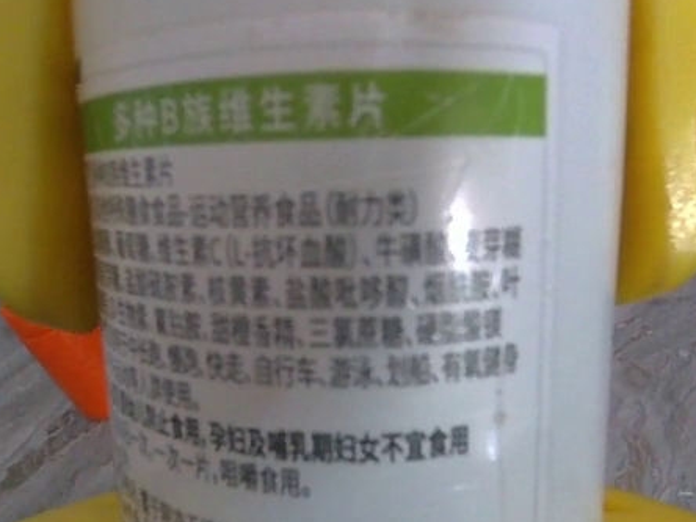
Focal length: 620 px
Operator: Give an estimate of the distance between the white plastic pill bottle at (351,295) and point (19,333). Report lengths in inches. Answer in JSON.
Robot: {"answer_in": 17.3}
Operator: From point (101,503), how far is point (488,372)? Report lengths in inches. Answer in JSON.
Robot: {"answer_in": 2.4}
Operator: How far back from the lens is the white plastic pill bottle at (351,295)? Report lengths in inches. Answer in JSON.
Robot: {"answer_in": 1.6}
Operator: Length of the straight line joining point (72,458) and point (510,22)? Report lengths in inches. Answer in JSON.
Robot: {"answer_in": 18.9}
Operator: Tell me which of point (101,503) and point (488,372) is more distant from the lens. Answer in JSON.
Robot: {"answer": "point (101,503)"}
